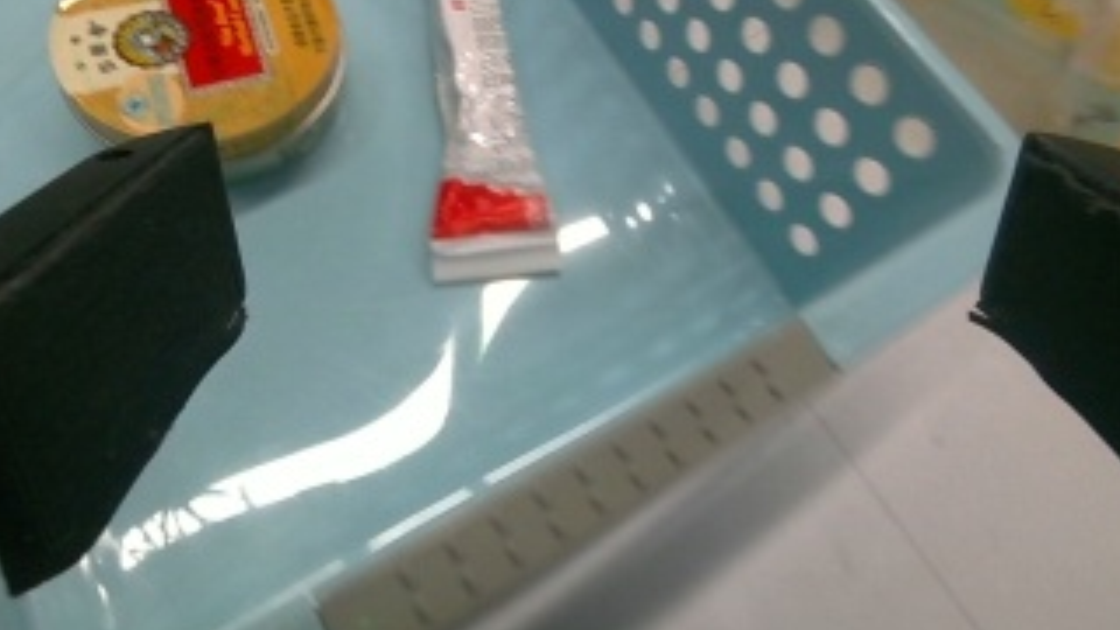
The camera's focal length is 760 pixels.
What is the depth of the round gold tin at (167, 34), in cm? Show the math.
Real span ≈ 7.0 cm
Opposite edges: (59, 7), (340, 77)
Apparent span = sqrt((340 - 59)^2 + (77 - 7)^2) = 290 px
Distance from the camera = focal length * real span / apparent span = 760 * 7.0 / 290 = 18.3 cm
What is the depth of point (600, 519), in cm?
9.9
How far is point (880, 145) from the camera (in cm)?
16.6
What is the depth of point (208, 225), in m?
0.079
